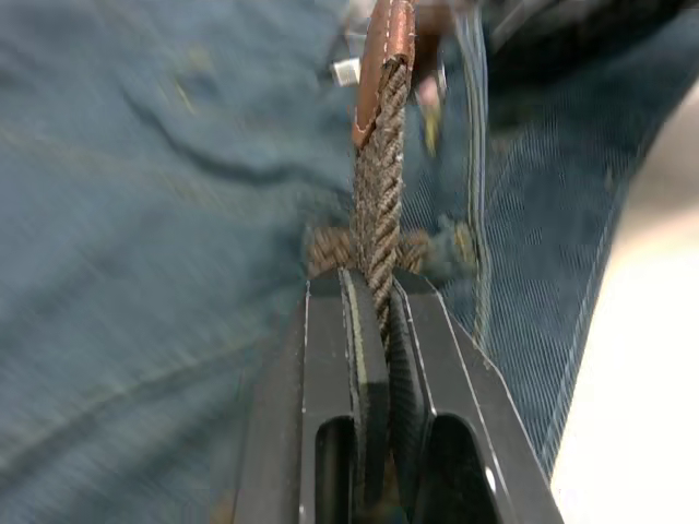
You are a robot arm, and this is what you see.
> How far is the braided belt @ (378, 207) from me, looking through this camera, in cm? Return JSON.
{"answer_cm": 8.3}
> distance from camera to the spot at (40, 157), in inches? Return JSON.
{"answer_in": 8.1}
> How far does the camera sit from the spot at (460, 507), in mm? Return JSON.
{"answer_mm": 56}
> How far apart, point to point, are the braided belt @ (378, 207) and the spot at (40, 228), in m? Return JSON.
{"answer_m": 0.166}
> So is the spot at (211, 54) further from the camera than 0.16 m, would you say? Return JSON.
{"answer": true}
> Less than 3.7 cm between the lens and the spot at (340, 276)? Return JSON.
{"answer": false}
